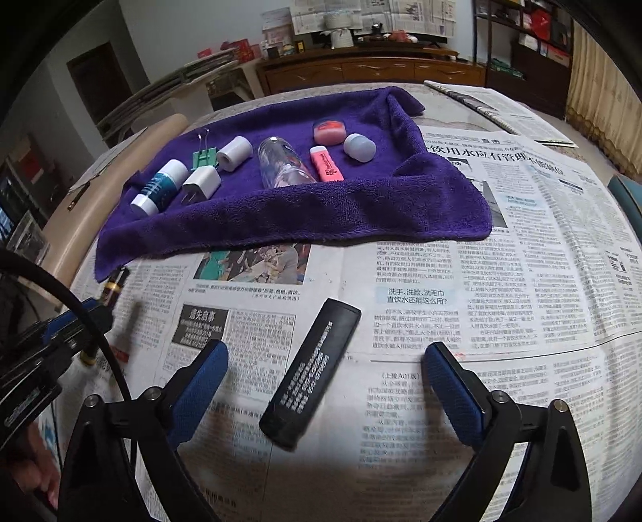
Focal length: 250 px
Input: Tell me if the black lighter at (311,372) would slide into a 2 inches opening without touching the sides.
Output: Yes
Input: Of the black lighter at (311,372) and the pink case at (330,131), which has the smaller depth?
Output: The black lighter
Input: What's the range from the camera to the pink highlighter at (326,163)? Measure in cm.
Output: 19.2 centimetres
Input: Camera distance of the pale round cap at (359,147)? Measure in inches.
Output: 7.6 inches
